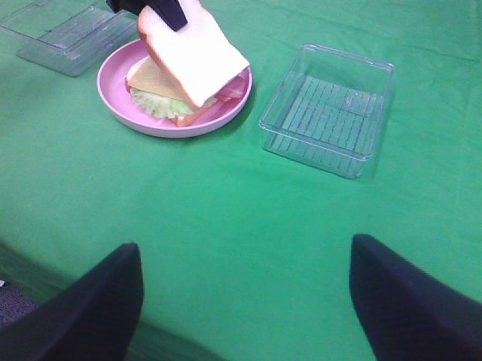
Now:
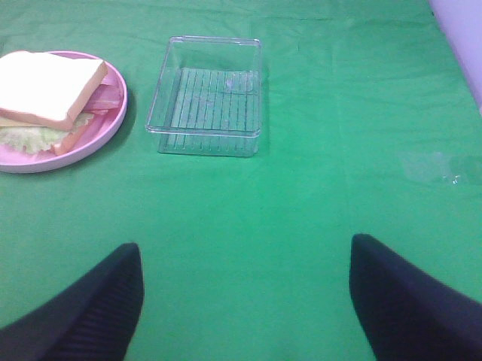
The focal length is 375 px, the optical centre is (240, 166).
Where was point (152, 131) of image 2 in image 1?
[263, 127]
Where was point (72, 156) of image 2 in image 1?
[190, 131]
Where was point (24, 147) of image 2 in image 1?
[153, 111]
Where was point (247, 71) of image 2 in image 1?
[371, 93]
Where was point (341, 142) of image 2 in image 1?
[455, 192]
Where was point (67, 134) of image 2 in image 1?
[191, 110]
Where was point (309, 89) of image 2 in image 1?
[434, 128]
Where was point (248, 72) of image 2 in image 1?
[371, 95]
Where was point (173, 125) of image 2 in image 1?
[284, 127]
